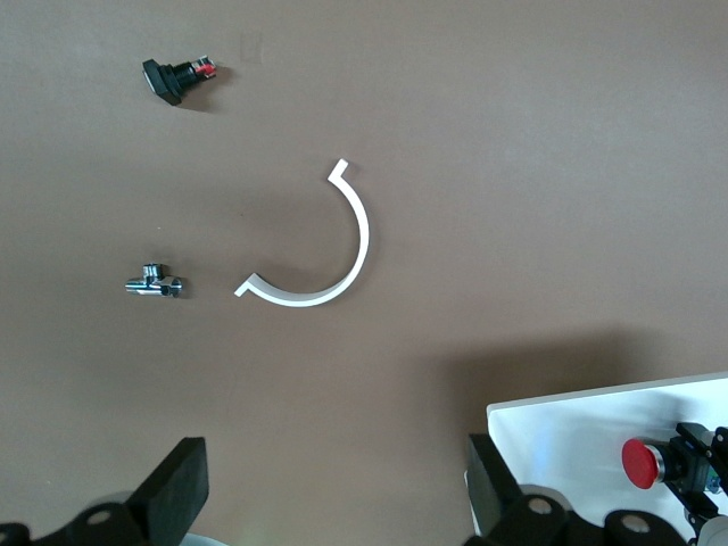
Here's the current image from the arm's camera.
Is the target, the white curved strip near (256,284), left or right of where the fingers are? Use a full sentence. In this image, the white curved strip near (256,284) sits on the gripper's left.
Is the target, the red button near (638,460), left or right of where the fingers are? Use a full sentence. In this image, the red button near (638,460) sits on the gripper's right.
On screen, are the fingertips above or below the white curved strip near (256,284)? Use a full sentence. In the picture, the fingertips are below the white curved strip near (256,284).
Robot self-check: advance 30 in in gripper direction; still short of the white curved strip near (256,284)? nope
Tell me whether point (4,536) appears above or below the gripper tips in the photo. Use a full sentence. Point (4,536) appears below the gripper tips in the photo.
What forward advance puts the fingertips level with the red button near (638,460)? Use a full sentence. For the fingertips to be even with the red button near (638,460), the arm must advance 18.2 cm.
